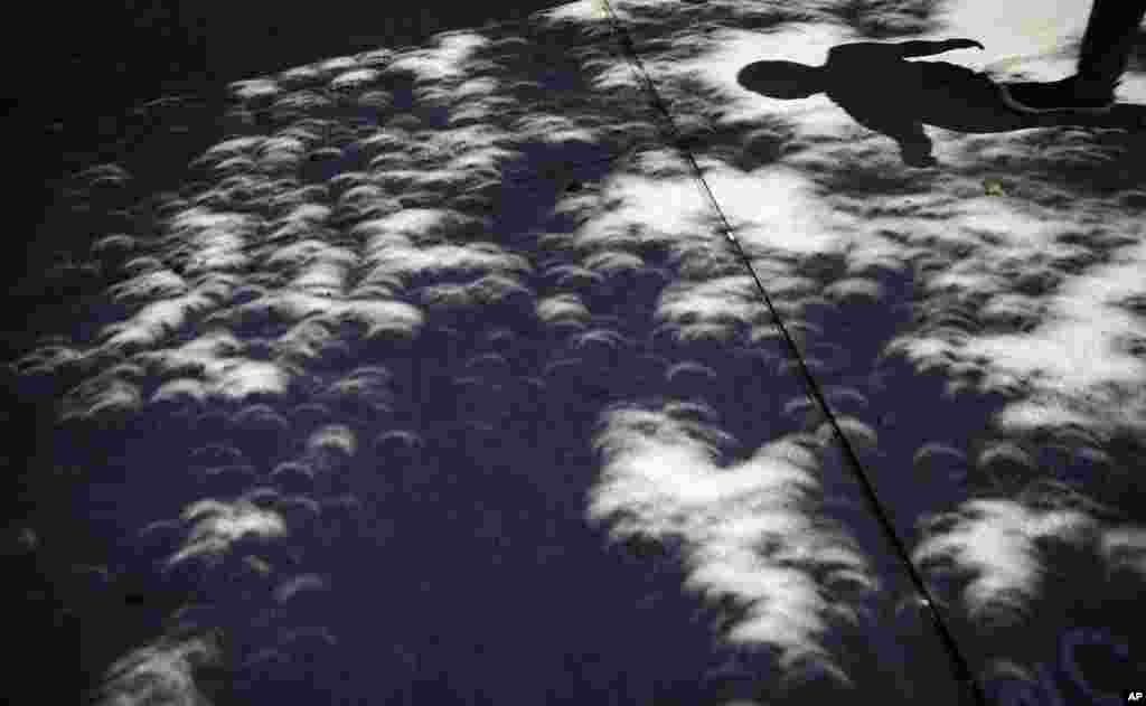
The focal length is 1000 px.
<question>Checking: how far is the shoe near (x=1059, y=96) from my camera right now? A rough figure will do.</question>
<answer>~243 cm</answer>
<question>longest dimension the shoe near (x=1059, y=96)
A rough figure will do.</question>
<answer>~27 cm</answer>
